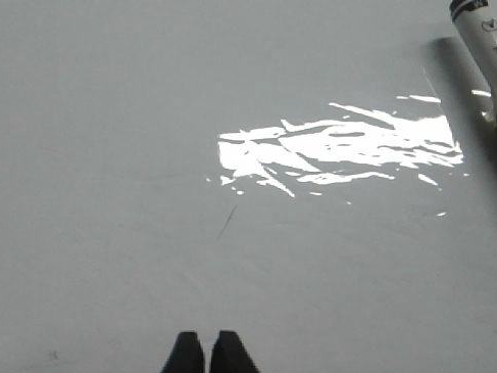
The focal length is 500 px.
**Along the approach direction, how far must the gripper still advance to reach the short thin dark stroke at (227, 220)? Measure in millimeters. Reply in plain English.**
103 millimetres.

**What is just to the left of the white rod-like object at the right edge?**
A bright patch of reflected light

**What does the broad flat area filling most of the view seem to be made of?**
Smooth plastic or coated metal, perhaps

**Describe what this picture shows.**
A mostly bare grey surface with a streaky white glare on it, a short dark line below the glare, part of a white cylindrical object with a dark band at the upper right, and two black tips at the bottom edge.

